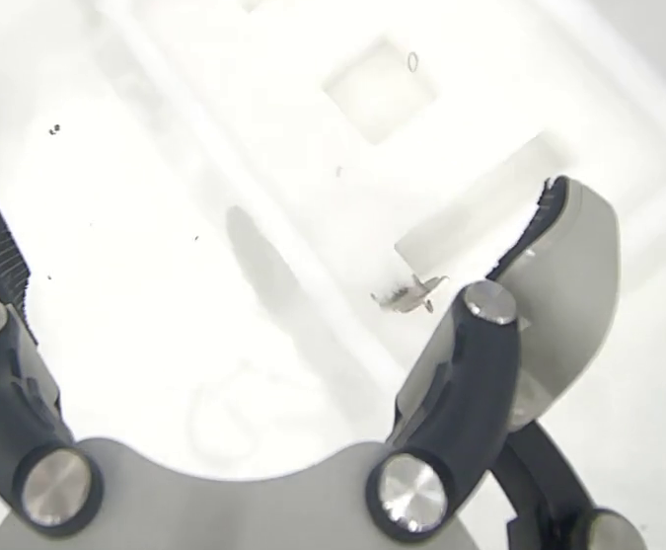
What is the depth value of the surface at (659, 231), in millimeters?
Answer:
248 mm
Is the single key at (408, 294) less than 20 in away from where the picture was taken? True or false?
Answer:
true
